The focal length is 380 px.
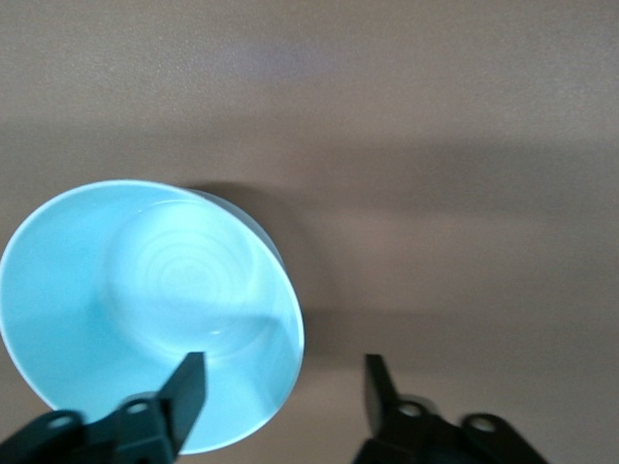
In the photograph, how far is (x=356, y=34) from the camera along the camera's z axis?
153 mm

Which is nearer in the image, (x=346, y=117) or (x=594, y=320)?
(x=346, y=117)

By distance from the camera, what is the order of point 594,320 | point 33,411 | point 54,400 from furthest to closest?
point 33,411, point 594,320, point 54,400

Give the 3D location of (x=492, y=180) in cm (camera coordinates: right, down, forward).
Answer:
(8.2, -2.3, 16.6)

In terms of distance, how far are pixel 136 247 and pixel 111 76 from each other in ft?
0.25

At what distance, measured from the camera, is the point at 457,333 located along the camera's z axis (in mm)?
188

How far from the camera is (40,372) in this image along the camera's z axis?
155 millimetres

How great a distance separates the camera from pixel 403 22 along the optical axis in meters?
0.15

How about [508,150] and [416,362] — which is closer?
[508,150]

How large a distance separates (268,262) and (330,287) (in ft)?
0.11

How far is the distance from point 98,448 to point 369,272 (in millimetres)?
124

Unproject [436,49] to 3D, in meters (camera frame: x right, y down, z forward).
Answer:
(0.052, -0.075, 0.153)

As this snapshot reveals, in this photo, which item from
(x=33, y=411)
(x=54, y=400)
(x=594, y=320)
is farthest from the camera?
(x=33, y=411)

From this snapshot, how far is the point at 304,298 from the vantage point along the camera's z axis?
0.612ft

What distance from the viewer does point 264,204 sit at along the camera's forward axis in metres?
0.17

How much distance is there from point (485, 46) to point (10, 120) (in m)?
0.21

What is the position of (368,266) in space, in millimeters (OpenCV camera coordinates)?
(28, 17, 180)

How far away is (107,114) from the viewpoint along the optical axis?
6.51 inches

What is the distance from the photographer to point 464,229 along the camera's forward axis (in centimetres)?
17.3

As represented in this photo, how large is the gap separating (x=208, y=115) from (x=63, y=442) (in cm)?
12.6

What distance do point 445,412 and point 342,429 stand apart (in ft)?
0.19

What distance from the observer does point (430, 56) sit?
0.504 feet

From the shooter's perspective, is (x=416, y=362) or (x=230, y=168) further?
(x=416, y=362)
